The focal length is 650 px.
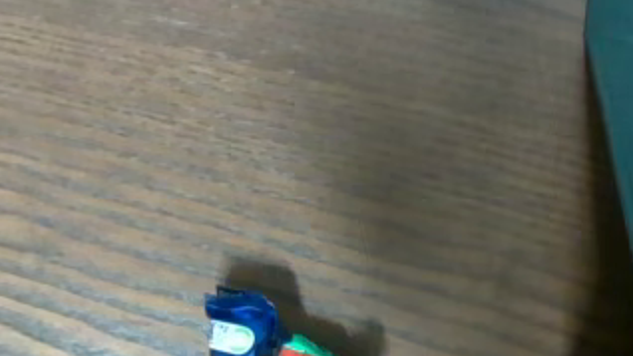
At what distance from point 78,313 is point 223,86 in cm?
11.4

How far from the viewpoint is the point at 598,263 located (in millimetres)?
276

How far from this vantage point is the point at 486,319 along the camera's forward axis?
0.268 meters

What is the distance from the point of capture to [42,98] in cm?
28.0

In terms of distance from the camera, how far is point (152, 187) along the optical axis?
0.274 metres

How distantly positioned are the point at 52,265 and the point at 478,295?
0.177 m

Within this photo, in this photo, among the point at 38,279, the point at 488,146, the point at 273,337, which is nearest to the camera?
the point at 273,337

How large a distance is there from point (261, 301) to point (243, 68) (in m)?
0.106

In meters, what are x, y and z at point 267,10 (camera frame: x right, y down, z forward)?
(-0.023, -0.076, 0.295)

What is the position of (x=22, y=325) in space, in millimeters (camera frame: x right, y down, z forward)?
(-119, 60, 258)

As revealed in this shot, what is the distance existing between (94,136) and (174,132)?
3.4 centimetres

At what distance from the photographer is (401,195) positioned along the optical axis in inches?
10.96

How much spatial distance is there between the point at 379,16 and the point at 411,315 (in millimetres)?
134

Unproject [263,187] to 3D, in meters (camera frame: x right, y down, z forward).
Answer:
(-0.023, 0.004, 0.276)

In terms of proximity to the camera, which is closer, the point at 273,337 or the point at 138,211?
the point at 273,337

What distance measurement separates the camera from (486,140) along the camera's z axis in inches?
11.26

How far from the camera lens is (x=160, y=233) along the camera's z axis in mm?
269

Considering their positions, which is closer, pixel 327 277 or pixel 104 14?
pixel 327 277

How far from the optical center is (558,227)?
0.279m

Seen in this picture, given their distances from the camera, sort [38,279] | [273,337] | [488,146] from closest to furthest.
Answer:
[273,337], [38,279], [488,146]

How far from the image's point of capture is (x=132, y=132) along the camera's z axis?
279mm

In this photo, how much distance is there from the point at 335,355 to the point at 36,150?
154 millimetres
